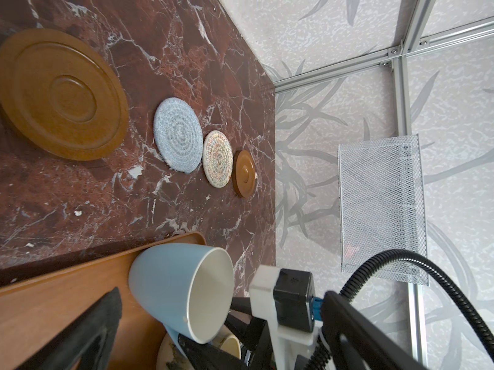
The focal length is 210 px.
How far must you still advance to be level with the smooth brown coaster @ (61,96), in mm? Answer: The along-axis distance from the fingertips to the smooth brown coaster @ (61,96) works out to 144 millimeters.
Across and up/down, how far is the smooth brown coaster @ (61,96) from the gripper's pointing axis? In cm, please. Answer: To line the gripper up with the smooth brown coaster @ (61,96) in its own frame, it should move 14.2 centimeters to the left and 6.9 centimeters up.
